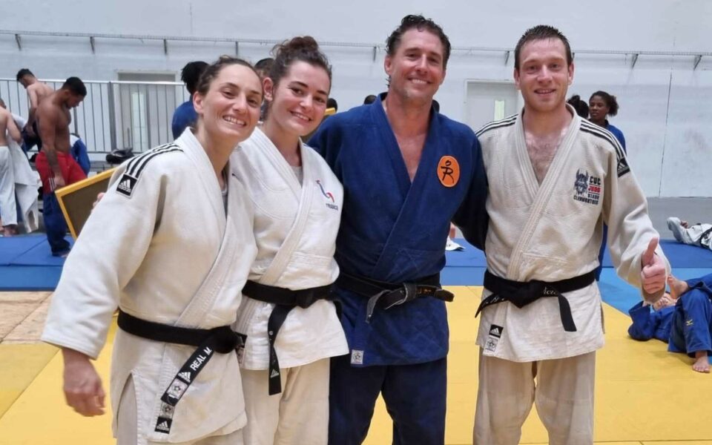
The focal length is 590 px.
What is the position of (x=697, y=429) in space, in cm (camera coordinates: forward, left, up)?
(289, -168, -102)

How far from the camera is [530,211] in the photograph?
209 cm

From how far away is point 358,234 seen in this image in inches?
78.9

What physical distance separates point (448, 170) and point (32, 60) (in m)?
9.80

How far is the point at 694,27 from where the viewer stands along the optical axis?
11219 mm

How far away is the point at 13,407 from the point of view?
9.84 feet

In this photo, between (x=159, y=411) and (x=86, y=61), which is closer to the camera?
(x=159, y=411)

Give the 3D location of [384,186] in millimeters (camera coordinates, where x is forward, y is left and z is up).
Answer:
(1978, -96, 121)

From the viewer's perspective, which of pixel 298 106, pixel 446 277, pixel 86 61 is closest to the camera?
pixel 298 106

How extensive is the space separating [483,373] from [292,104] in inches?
49.5

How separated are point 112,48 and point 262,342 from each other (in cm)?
955

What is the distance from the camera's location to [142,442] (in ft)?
4.97

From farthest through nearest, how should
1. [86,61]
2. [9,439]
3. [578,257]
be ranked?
[86,61], [9,439], [578,257]

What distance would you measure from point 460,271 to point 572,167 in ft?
13.0

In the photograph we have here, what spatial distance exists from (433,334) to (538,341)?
0.39 metres

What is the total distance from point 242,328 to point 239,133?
22.9 inches

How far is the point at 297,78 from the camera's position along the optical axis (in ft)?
5.94

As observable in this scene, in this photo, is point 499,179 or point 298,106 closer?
point 298,106

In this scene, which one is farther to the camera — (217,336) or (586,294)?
(586,294)

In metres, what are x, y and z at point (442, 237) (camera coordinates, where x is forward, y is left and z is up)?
(2.05, -0.30, -0.05)

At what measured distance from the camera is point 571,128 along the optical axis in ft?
6.97

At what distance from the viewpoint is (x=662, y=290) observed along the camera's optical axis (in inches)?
80.0

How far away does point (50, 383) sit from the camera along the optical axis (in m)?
3.28
